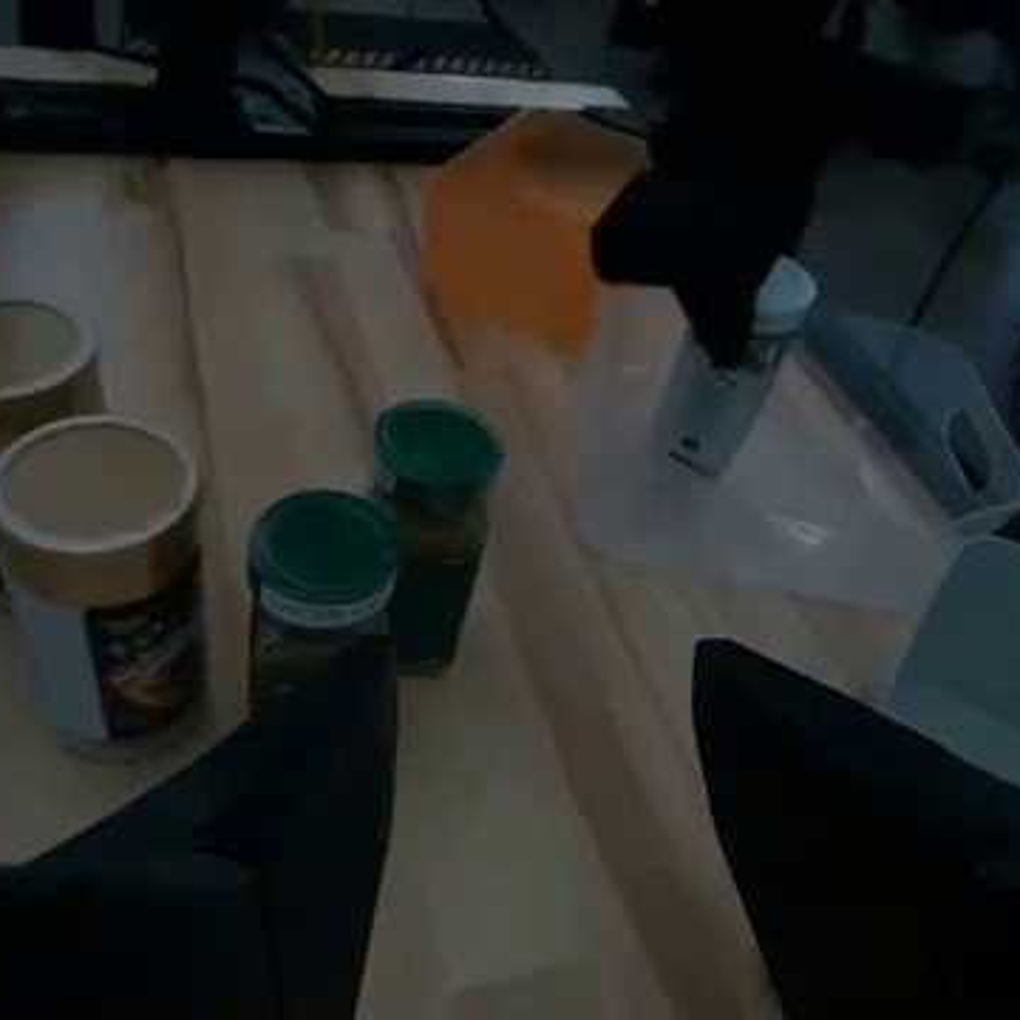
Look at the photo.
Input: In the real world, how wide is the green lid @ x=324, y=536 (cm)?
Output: My estimate is 4 centimetres.
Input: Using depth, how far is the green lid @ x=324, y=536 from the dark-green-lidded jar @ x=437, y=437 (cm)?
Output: The distance is about 6 centimetres.
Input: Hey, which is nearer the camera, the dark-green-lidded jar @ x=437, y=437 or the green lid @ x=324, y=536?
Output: The green lid sits closer.
